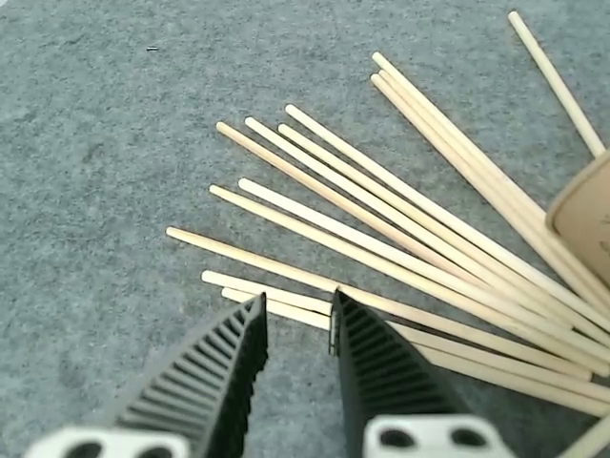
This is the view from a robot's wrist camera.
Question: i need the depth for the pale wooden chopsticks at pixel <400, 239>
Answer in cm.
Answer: 19.6 centimetres

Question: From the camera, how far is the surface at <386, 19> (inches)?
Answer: 11.3 inches

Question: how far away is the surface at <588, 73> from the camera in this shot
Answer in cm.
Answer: 23.6 centimetres

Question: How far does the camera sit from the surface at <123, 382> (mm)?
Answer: 184 millimetres

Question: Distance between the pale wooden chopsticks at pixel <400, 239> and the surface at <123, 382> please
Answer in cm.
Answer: 13.6 centimetres

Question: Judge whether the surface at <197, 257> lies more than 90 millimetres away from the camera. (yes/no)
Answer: yes

